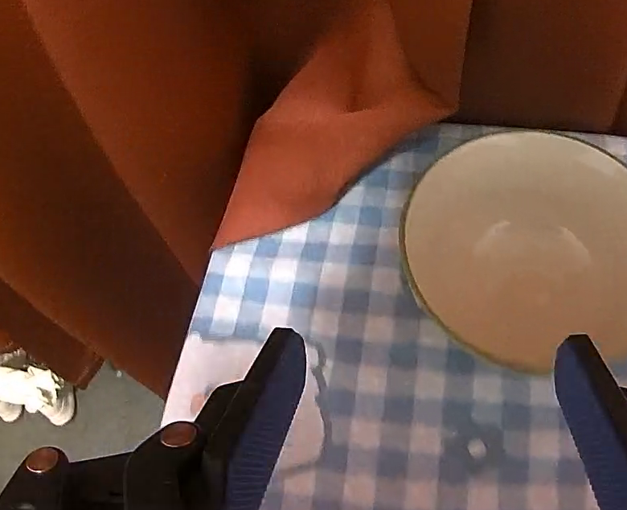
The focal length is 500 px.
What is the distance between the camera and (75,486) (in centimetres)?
7.8

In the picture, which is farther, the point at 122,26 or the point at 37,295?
the point at 37,295

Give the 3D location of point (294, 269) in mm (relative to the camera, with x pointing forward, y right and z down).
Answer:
(289, -11, 9)

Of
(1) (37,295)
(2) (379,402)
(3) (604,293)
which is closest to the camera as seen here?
(3) (604,293)

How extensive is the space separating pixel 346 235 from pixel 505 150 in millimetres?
109

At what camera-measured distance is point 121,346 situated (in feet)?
2.099

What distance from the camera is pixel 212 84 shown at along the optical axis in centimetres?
32.1

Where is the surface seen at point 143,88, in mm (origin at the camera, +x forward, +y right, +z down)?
(283, -109, -98)

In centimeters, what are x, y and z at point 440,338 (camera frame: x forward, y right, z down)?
(25.2, 6.5, 4.4)

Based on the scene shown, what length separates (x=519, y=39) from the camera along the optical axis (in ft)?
0.761

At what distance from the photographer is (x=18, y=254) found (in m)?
0.465

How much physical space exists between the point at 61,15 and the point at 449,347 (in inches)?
10.76

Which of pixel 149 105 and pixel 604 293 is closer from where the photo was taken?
pixel 604 293

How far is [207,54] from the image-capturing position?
0.303 m

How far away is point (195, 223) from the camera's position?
38.4 cm

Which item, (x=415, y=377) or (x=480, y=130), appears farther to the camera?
(x=480, y=130)

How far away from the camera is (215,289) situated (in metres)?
0.293

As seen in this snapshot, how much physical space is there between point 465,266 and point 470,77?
11.9cm

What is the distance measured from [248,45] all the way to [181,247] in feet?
0.552

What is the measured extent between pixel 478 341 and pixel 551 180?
0.321ft

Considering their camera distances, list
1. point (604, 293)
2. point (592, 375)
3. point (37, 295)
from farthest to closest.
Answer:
point (37, 295), point (604, 293), point (592, 375)

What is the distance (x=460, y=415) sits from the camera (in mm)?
229

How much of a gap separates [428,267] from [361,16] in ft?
0.564
